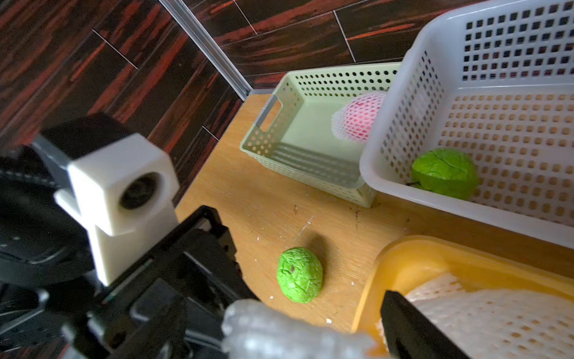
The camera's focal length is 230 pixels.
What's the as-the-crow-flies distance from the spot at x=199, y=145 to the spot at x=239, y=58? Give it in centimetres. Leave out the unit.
29.9
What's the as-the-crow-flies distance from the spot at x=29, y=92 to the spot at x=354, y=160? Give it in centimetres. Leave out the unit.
71.1
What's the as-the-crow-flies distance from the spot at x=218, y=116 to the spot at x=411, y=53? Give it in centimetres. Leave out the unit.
64.1
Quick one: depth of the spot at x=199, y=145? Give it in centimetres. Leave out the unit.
77.0
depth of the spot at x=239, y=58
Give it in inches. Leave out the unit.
27.1
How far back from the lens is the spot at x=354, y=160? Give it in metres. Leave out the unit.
0.406
